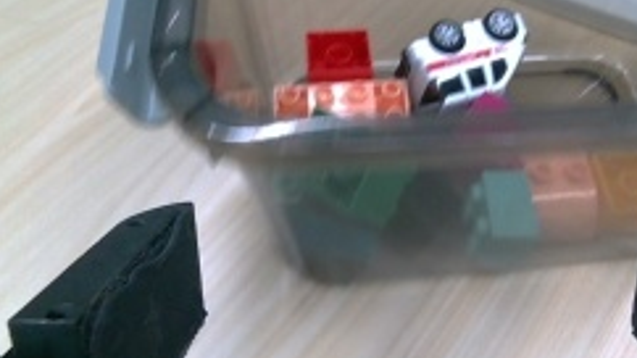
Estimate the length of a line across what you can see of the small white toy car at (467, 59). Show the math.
Physical span: about 6.1 cm
Opposite edges: (396, 74), (522, 49)
Span in the image = sqrt((522 - 396)^2 + (74 - 49)^2) = 128 px
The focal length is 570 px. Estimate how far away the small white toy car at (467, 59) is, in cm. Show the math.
Distance from the camera = focal length * physical span / span in the image = 570 * 6.1 / 128 = 27.2 cm
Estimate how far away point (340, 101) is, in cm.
27.1
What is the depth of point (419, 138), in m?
0.134
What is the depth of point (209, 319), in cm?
24.4
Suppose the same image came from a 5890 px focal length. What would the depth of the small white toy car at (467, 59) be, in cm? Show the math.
Distance from the camera = focal length * physical span / span in the image = 5890 * 6.1 / 128 = 280.7 cm
